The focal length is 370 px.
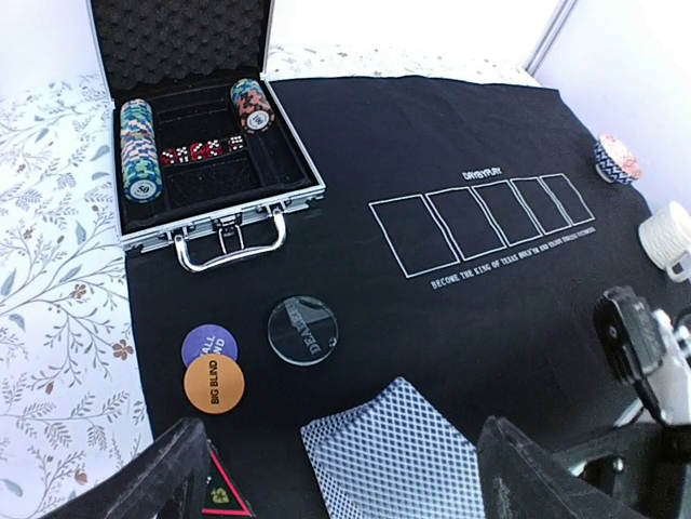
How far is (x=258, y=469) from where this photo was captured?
24.4cm

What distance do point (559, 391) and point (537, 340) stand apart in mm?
64

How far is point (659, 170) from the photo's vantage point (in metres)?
0.560

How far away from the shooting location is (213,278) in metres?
0.319

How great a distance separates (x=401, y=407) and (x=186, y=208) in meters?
0.243

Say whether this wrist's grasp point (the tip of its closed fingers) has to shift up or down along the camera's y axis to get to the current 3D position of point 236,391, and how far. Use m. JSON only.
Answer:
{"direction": "down", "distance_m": 0.056}

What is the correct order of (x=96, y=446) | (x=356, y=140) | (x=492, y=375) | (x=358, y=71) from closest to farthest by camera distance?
(x=96, y=446) < (x=492, y=375) < (x=356, y=140) < (x=358, y=71)

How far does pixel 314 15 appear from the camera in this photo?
1.735ft

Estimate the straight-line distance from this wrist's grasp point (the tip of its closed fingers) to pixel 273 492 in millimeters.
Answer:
199

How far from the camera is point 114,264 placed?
0.992 feet

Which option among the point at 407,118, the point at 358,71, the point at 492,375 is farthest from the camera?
the point at 358,71

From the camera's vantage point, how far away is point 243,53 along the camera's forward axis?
0.407m

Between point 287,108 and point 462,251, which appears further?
point 287,108

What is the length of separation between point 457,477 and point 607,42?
2.951ft

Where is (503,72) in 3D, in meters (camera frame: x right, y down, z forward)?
(0.360, -0.406, 0.701)

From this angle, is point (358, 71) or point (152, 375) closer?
point (152, 375)

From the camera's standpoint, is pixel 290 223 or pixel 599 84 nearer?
pixel 290 223

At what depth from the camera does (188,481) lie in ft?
0.261

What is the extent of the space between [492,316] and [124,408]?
0.358 m

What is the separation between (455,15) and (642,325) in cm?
69.5

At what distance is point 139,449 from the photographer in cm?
22.9

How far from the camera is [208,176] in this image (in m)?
0.369

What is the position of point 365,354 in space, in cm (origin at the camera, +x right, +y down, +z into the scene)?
(2.0, 8.7, 31.3)

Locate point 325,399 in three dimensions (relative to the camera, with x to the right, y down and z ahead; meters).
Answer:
(-0.014, 0.118, 0.285)

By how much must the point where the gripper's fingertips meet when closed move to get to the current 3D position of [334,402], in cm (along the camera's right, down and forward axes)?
(-0.7, 6.9, 19.1)

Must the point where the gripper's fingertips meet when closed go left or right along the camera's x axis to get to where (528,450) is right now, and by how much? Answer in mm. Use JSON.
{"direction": "right", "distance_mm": 43}

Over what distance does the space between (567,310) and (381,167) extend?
290mm
